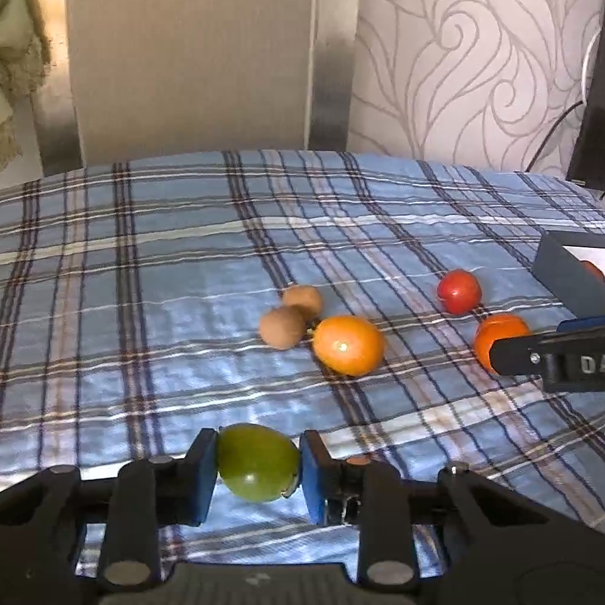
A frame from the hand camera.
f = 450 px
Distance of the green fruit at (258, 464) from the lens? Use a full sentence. Along the camera's viewing axis, the green fruit at (258, 464) is 14.1 cm out.
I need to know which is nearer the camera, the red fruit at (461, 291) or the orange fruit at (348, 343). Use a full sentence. The nearer to the camera, of the red fruit at (461, 291) and the orange fruit at (348, 343), is the orange fruit.
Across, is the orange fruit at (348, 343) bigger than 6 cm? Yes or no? no
